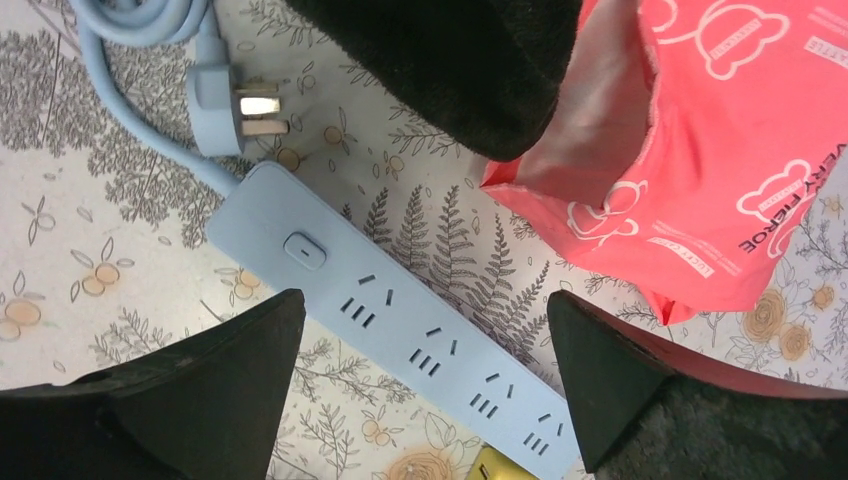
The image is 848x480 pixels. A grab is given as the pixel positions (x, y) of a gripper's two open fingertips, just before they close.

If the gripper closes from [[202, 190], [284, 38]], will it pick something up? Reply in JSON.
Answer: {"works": false, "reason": "blocked"}

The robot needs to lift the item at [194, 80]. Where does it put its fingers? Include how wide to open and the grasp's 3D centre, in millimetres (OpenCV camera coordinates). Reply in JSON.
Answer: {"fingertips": [[149, 128], [328, 100]], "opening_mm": 76, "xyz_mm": [-82, -58, 190]}

